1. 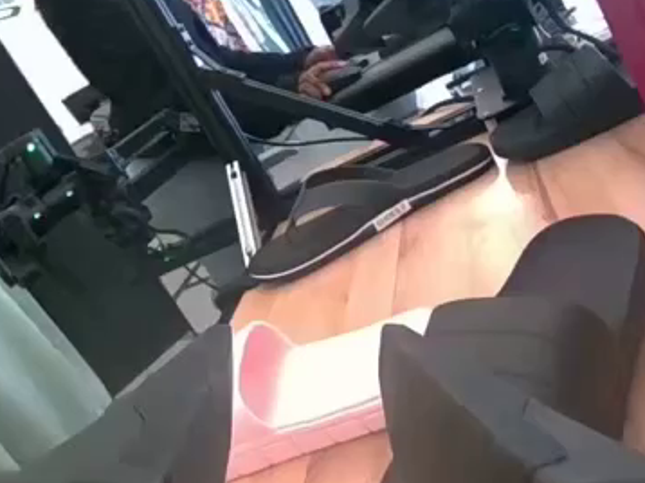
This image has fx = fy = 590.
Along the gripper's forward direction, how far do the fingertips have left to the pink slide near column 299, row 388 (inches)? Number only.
9.8
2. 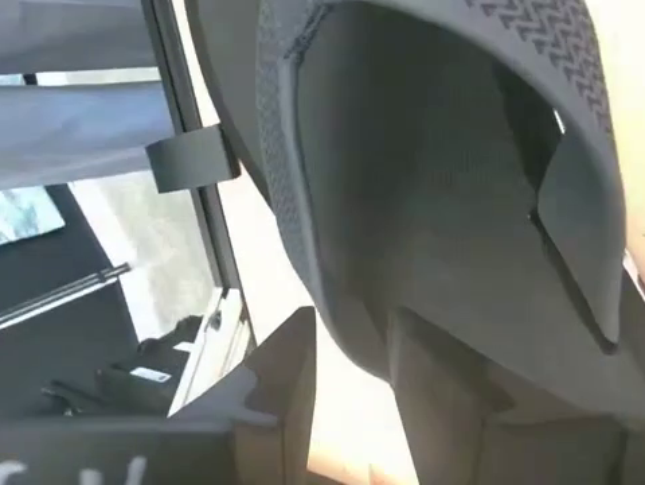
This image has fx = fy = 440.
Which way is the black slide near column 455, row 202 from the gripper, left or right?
right
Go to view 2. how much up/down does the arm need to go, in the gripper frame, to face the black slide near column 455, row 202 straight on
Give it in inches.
up: 0.8
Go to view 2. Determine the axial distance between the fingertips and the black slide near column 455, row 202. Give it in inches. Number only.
1.5
